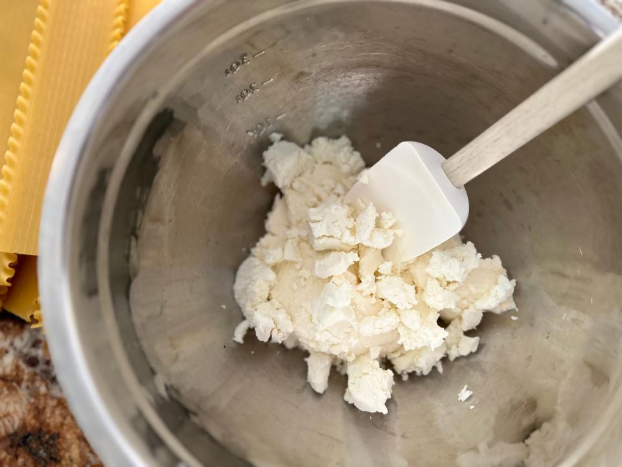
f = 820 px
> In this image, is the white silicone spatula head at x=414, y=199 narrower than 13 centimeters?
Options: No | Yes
Yes
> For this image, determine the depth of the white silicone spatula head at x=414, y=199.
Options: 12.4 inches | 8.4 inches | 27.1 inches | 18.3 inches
18.3 inches
